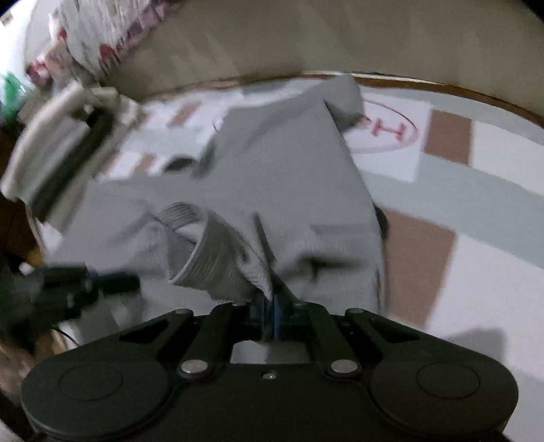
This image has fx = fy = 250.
What depth does the camera see the point at [402, 299] at? [centimetres]
~13.1 cm

What depth does the camera see the point at [284, 110] at? [centimetres]
~24.8 cm

What depth does the camera see the point at [365, 115] at? [centimetres]
~20.6 cm

What depth does the camera see the point at [320, 313] at? [centimetres]
~9.2 cm

What depth does the camera see the point at [299, 286] at? [centimetres]
~15.4 cm

What depth does the camera see the point at [145, 67] at? [centimetres]
~48.5 cm

